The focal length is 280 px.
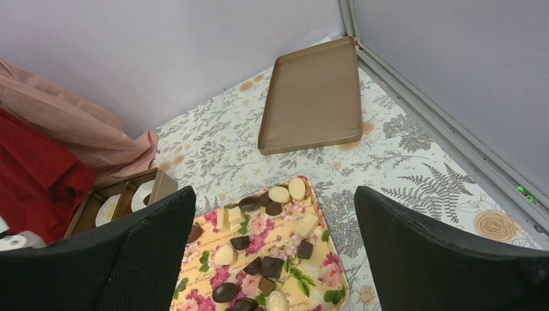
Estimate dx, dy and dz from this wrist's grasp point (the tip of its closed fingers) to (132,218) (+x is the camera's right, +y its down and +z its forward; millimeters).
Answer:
(-50, 3, -53)

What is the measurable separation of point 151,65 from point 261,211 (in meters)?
0.463

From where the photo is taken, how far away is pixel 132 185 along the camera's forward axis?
603mm

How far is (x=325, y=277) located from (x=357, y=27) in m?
0.601

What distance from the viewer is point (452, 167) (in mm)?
397

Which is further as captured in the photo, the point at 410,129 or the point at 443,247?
the point at 410,129

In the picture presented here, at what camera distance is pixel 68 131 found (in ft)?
1.705

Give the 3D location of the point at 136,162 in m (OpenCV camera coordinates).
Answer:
(-0.343, 0.010, 0.682)

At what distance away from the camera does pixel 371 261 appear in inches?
4.91

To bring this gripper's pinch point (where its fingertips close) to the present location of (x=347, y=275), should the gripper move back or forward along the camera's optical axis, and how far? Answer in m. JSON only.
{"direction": "forward", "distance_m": 0.214}

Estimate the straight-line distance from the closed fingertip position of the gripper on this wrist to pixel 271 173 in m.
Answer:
0.369

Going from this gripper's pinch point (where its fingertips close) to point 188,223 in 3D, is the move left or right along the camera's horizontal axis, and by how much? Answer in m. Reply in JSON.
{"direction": "left", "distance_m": 0.043}

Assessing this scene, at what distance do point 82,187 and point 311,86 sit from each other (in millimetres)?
512

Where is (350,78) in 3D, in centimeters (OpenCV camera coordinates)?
(15.6, -17.0, 59.3)

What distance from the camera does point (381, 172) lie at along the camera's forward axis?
1.428ft

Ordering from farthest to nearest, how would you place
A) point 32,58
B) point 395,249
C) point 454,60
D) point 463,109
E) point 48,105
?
point 32,58, point 48,105, point 463,109, point 454,60, point 395,249

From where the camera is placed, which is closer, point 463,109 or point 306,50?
point 463,109

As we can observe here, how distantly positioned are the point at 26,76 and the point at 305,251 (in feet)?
1.838

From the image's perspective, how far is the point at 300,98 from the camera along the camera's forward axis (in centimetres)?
61.7

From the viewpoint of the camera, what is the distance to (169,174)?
0.635m

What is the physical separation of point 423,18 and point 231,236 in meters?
0.466

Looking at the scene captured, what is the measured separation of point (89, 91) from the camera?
0.671 m

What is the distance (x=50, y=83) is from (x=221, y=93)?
1.204 ft

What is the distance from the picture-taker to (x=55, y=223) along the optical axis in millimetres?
566

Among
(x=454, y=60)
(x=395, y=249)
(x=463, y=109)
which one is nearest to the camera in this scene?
(x=395, y=249)

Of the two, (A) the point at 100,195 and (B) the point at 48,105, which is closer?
(B) the point at 48,105

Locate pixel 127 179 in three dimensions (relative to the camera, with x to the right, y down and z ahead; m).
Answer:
(-0.321, 0.044, 0.595)
